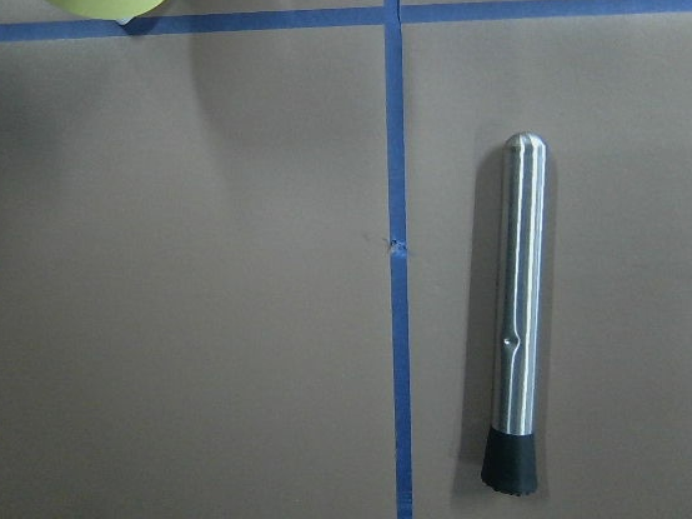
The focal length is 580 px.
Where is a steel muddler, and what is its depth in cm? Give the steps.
Location: (517, 319)
Opposite edges: (509, 494), (519, 134)
Span in the image = sqrt((519 - 509)^2 + (494 - 134)^2) = 360 px
True span ≈ 21.2 cm
Depth = focal length * true span / span in the image = 580 * 21.2 / 360 = 34.2 cm
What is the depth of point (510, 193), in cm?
33.3
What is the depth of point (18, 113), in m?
0.335
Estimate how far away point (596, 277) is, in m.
0.349
